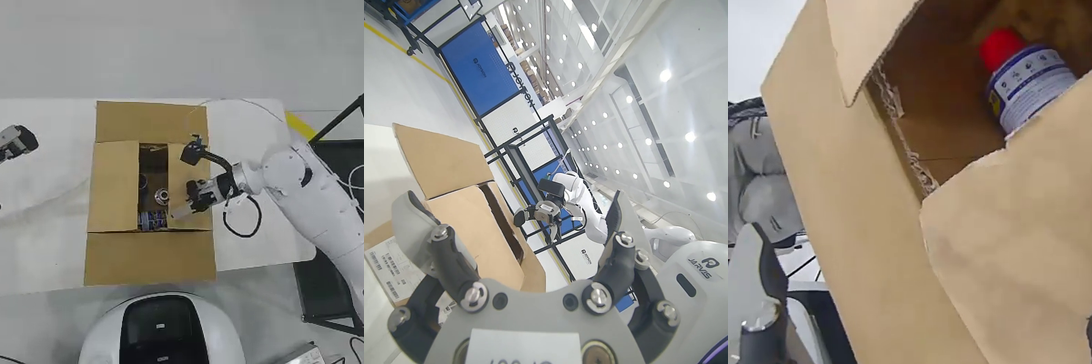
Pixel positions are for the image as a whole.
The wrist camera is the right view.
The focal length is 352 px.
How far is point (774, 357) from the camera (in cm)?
7.4
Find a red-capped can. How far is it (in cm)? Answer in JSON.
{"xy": [1004, 49], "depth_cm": 27.9}
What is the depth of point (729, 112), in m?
0.956
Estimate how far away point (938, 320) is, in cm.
20.4
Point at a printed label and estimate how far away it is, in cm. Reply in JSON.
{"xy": [1035, 83], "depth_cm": 24.8}
